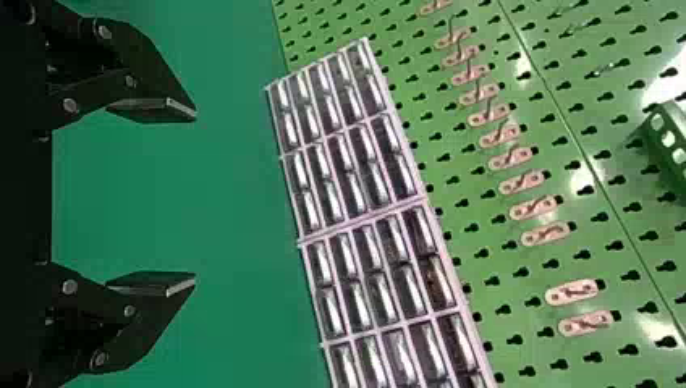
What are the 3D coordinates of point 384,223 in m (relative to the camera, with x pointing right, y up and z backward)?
(0.062, -0.042, -0.547)

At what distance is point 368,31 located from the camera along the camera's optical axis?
2.726 ft

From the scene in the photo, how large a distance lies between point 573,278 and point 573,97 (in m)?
0.328

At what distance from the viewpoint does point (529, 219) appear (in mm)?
616

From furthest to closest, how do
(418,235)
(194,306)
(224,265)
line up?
(418,235) > (224,265) > (194,306)

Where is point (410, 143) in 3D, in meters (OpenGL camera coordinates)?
(0.135, 0.112, -0.723)

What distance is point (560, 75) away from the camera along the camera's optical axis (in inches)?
25.78

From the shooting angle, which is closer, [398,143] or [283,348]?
[283,348]

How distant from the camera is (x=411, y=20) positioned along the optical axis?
2.617 feet

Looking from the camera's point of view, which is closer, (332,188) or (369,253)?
(369,253)

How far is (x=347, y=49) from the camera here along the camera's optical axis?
650 mm

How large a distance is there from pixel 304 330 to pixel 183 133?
0.316 metres

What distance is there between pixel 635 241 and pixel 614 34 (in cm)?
38.3

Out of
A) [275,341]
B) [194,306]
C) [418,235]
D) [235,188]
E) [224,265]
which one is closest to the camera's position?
[194,306]

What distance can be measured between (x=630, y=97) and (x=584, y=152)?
0.406ft

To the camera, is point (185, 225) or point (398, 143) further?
point (398, 143)

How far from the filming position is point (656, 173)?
0.570 meters

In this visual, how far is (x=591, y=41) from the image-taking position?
2.130 ft

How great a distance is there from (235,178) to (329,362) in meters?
0.306

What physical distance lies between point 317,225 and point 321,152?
0.423ft

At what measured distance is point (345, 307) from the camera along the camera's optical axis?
53.4 centimetres

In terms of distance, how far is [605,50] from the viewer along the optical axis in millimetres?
637

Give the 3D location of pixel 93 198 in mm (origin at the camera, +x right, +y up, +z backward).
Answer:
(-201, -1, -276)
